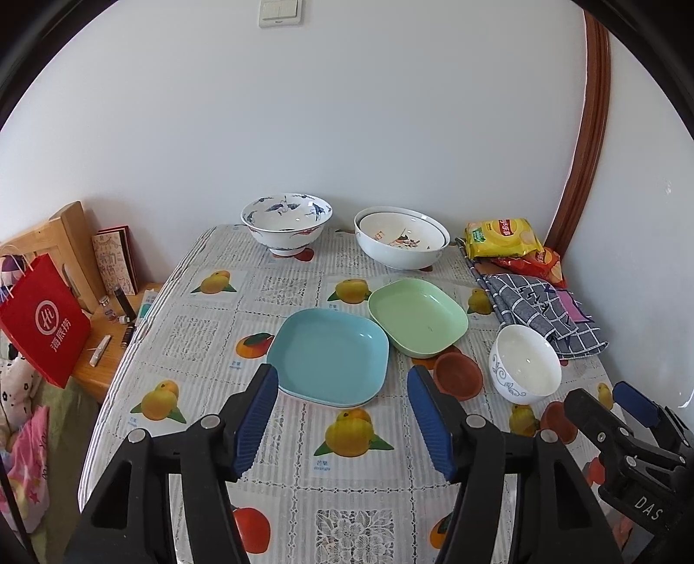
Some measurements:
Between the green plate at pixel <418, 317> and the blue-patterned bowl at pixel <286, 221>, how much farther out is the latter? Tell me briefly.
5.9 inches.
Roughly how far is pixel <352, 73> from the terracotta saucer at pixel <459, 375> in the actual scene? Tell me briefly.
23.3 inches
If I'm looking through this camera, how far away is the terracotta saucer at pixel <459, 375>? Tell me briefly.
Around 13.0 inches.
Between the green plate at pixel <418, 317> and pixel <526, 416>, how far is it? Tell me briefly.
About 9.3 inches.
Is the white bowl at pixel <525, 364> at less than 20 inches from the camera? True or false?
True
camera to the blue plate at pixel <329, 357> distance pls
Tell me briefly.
Around 13.6 inches.
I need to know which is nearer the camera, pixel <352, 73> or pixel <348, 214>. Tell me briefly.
Looks like pixel <352, 73>.
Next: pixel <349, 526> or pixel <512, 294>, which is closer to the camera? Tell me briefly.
That would be pixel <349, 526>.
